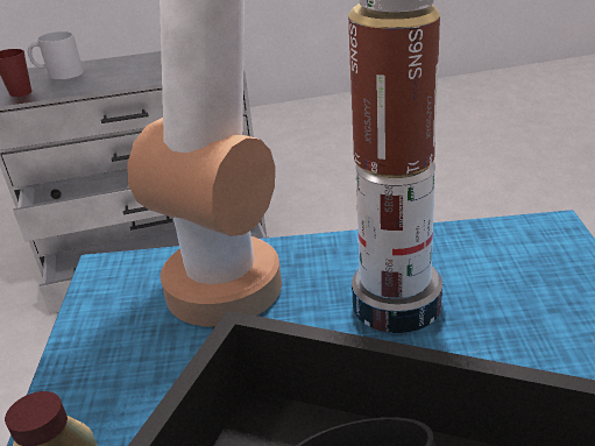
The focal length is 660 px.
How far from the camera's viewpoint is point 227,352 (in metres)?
0.503

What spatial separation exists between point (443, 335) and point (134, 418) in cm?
27.0

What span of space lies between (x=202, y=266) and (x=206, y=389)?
0.157 meters

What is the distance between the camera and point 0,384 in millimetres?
1652

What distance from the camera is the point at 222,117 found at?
1.810 ft

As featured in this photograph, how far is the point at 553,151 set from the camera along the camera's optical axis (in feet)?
8.038

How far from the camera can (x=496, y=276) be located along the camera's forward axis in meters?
0.649

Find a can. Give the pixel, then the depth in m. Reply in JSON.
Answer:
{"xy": [394, 91], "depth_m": 0.472}

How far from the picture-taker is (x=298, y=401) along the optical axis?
1.739 ft

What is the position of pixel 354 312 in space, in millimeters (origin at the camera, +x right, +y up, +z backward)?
(54, -84, -615)

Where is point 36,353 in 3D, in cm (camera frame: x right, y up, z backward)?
(-65.5, -33.1, -173.7)

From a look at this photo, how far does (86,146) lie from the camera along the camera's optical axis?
1.782m

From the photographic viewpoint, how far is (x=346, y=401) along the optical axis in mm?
509

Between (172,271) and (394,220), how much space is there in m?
0.232
